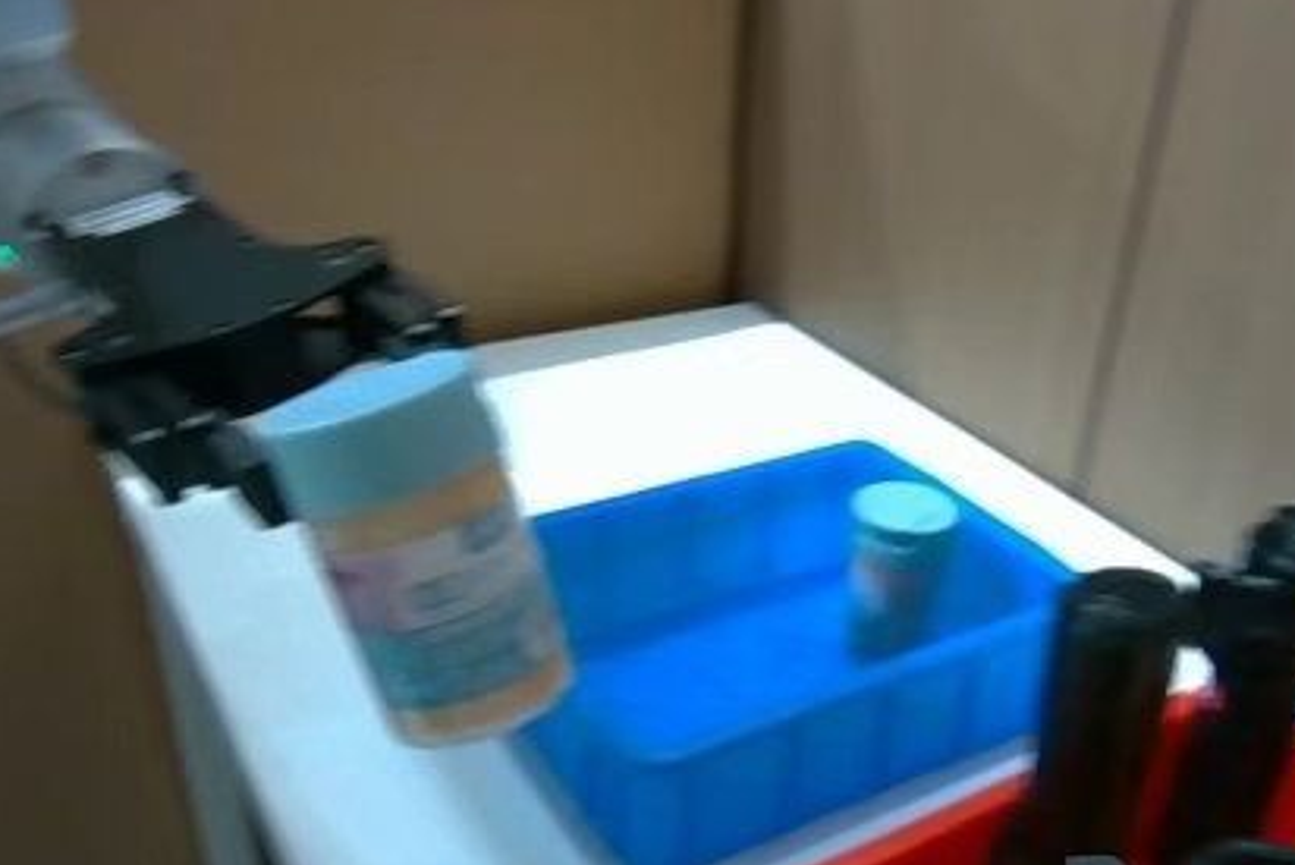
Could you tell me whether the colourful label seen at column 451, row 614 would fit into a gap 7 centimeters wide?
yes
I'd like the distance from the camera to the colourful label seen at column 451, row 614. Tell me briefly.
27.0 centimeters from the camera.
